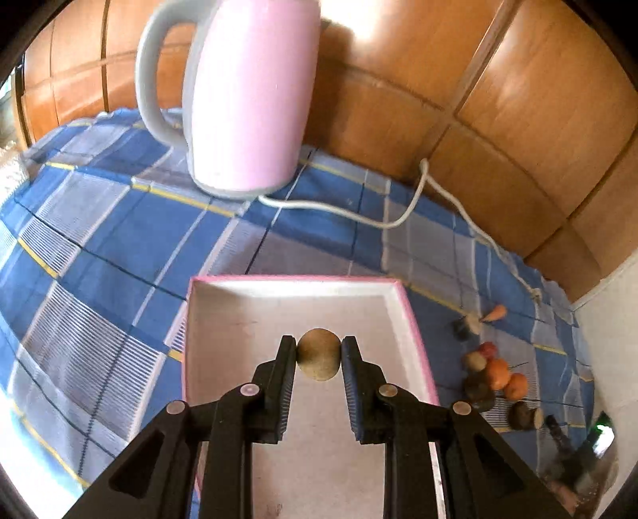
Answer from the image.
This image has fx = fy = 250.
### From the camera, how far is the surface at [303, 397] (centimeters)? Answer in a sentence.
From the viewpoint of this photo, the surface at [303, 397] is 17.6cm away.

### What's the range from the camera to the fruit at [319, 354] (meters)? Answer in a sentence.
From the lens, the fruit at [319, 354] is about 0.112m away.

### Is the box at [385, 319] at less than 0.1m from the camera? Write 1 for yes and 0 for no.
0

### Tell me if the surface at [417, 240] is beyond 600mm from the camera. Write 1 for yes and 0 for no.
0

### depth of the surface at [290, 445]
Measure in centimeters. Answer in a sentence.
The depth of the surface at [290, 445] is 15.2cm.

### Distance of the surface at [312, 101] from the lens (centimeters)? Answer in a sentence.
The estimated depth of the surface at [312, 101] from the camera is 33.0cm.

